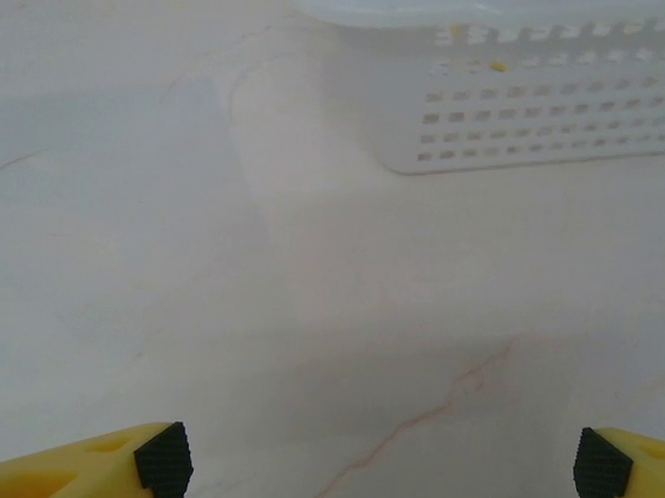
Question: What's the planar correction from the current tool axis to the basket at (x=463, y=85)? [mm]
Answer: Right by 29 millimetres, up by 61 millimetres

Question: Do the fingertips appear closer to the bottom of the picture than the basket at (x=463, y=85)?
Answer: Yes

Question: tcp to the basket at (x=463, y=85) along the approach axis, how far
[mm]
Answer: Around 111 millimetres

